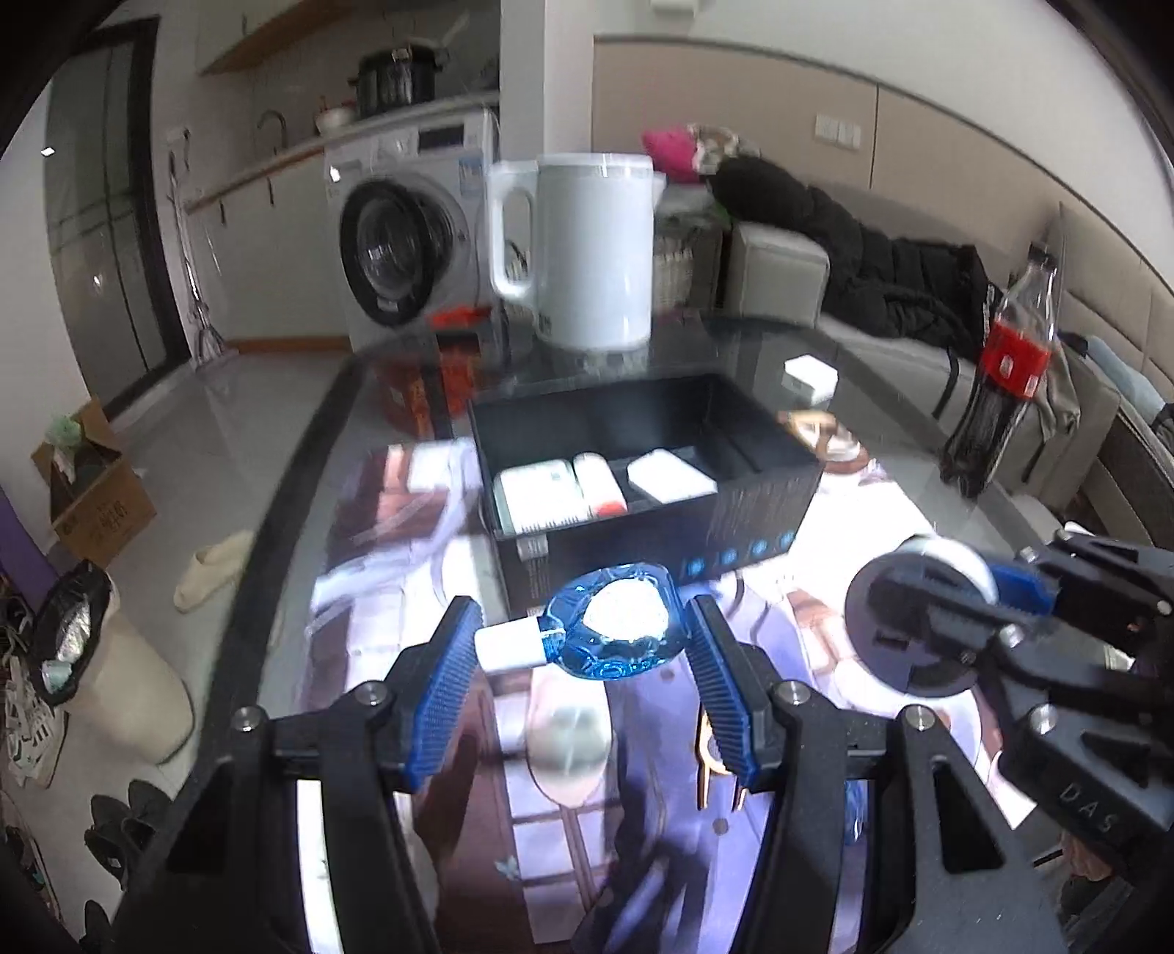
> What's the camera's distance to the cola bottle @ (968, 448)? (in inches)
11.7 inches
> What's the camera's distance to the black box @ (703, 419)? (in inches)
12.8 inches
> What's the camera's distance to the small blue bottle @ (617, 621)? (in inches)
4.4 inches
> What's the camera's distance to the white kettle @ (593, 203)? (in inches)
15.8 inches
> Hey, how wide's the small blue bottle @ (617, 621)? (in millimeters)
26 millimeters
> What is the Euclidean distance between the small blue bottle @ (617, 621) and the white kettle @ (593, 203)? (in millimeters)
438 millimeters
